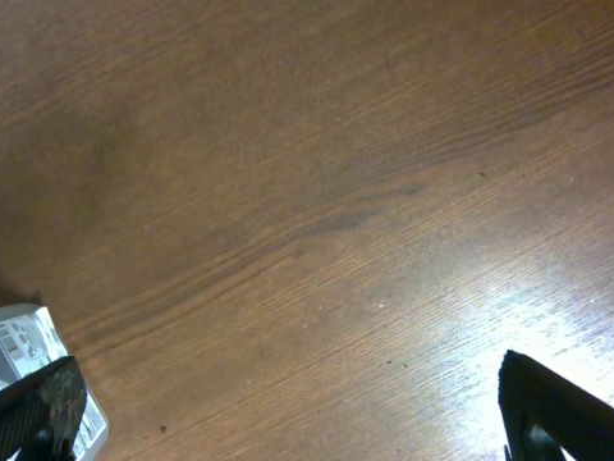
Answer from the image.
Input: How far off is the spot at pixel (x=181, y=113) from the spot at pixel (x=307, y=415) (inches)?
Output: 9.1 inches
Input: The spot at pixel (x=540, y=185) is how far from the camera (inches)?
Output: 12.2 inches
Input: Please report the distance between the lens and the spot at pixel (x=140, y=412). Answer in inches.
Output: 11.0 inches
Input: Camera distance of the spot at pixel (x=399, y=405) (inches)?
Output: 11.7 inches
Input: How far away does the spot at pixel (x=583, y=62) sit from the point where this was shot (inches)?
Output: 12.4 inches
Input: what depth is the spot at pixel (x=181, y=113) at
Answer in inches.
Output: 11.3 inches
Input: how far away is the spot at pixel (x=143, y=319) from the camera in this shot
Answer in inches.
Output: 11.1 inches
